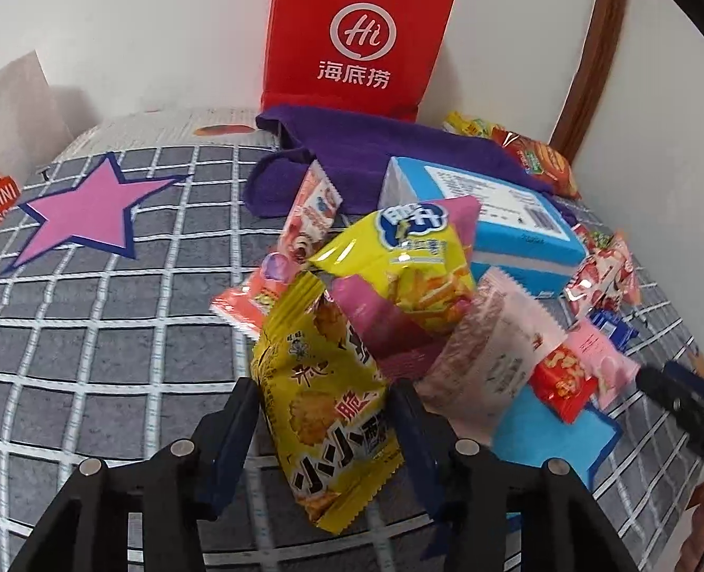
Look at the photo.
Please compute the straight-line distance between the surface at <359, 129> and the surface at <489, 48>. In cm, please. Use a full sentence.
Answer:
The surface at <359, 129> and the surface at <489, 48> are 37.7 centimetres apart.
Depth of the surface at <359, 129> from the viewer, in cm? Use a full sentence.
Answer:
The surface at <359, 129> sits 38.6 centimetres from the camera.
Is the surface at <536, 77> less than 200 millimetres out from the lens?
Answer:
no
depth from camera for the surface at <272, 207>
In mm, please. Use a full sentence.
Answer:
The surface at <272, 207> appears at a camera distance of 230 millimetres.
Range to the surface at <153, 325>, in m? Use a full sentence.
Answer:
Measured from the camera, the surface at <153, 325> is 0.145 metres away.
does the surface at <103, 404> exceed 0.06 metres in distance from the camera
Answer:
yes
